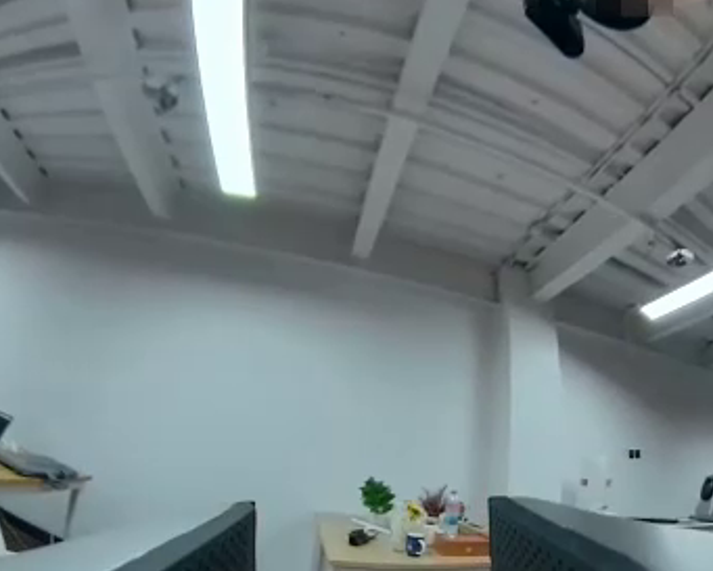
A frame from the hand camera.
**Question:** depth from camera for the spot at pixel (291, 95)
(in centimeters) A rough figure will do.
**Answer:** 183 centimeters

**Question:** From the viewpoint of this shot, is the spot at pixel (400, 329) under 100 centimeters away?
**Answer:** no

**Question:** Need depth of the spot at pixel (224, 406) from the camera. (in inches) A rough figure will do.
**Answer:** 79 inches

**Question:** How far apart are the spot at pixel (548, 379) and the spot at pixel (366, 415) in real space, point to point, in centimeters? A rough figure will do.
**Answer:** 157 centimeters

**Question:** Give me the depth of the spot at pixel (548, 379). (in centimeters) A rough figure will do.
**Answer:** 230 centimeters

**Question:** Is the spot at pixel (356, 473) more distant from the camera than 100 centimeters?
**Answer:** yes

